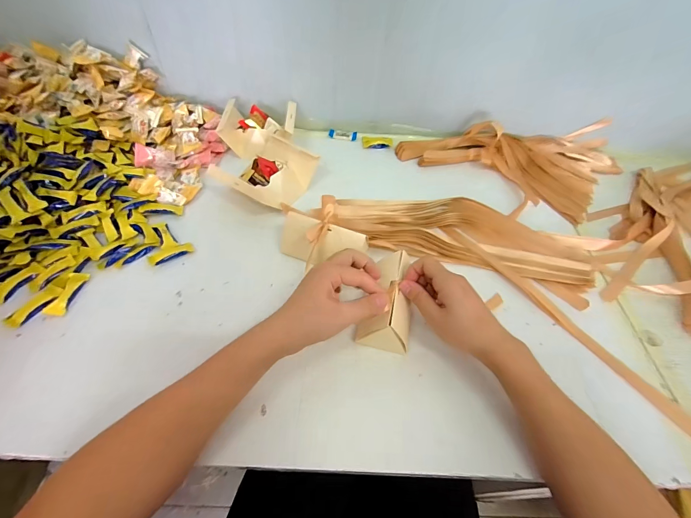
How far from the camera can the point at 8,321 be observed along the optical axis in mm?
420

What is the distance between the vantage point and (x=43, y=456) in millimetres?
340

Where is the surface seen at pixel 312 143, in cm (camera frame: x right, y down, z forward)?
(-7.5, -26.1, 73.0)

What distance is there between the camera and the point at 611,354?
461mm

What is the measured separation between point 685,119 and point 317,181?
1107mm

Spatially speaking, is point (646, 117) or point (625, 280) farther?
point (646, 117)

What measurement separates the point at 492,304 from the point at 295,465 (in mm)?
357

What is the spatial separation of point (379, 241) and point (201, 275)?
289mm

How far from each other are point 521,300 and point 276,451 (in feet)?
1.333

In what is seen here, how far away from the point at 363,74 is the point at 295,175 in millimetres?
269

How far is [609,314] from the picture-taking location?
0.498m

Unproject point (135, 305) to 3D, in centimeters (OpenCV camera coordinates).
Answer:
(-29.3, 6.4, 45.1)

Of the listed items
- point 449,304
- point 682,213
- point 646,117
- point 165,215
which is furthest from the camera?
point 646,117

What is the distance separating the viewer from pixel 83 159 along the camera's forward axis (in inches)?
21.99

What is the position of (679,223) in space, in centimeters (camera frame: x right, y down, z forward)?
(65.0, -7.0, 62.7)

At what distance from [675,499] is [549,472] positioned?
47.2 centimetres

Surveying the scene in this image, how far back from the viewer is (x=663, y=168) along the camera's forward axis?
0.776 meters

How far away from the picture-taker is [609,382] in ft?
1.415

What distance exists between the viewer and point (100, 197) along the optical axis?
1.738ft

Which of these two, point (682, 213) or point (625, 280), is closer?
point (625, 280)

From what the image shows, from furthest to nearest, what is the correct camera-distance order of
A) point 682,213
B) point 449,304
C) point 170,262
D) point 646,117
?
point 646,117 → point 682,213 → point 170,262 → point 449,304

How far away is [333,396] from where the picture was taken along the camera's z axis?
1.324 feet

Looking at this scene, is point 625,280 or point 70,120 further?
point 70,120
